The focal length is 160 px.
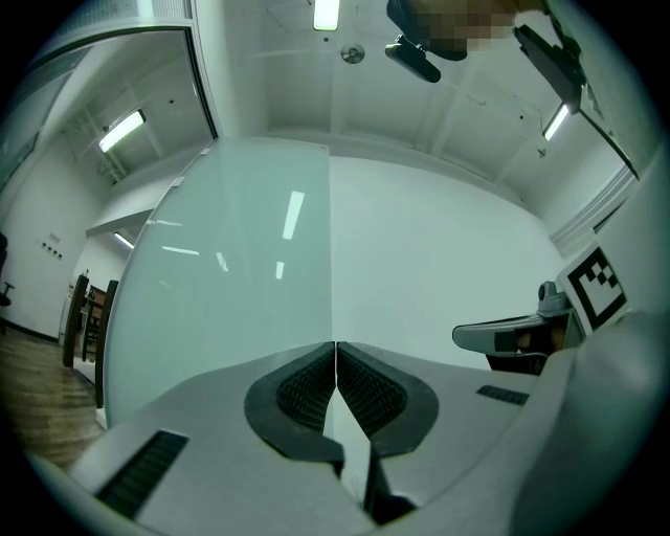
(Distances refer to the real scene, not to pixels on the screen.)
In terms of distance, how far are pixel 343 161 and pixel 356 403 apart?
149.3 cm

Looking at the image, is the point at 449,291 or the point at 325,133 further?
the point at 325,133

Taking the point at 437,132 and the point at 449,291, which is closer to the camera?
the point at 449,291

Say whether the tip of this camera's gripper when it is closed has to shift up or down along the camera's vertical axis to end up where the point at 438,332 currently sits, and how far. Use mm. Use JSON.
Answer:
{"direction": "down", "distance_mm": 259}

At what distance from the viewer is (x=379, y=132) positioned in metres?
1.99

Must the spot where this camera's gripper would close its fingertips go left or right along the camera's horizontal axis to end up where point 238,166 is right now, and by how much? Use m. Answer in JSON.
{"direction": "left", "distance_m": 0.559}

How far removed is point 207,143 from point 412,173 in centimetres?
168.7

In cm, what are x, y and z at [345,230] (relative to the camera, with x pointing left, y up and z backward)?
(-6.5, 19.0, -84.9)

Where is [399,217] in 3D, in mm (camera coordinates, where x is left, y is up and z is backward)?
(-416, 308, -942)

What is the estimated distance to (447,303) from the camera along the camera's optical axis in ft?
2.29

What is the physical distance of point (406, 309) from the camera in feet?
2.20

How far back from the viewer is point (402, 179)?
1173 mm

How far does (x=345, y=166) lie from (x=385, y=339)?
4.122ft

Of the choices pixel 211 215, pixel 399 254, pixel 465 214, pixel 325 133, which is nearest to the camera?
pixel 211 215

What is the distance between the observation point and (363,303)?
672mm

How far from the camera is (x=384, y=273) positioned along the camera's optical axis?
29.43 inches

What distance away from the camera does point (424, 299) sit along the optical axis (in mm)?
697

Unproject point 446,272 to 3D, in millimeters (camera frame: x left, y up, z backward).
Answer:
(-634, -41, -782)

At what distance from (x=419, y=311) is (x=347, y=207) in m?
0.70

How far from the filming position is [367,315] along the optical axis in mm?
648

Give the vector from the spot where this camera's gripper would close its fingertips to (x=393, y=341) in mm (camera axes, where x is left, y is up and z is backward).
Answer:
(-238, -266, -490)

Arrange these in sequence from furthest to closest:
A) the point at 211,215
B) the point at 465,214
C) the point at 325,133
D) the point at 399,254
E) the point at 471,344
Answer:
the point at 325,133 → the point at 465,214 → the point at 399,254 → the point at 211,215 → the point at 471,344

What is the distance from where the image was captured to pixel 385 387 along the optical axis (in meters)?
0.06

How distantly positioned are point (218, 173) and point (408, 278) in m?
1.18

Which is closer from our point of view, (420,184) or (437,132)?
(420,184)

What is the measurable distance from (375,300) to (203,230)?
31.77 inches

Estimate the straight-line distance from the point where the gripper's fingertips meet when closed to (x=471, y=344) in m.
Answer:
0.13
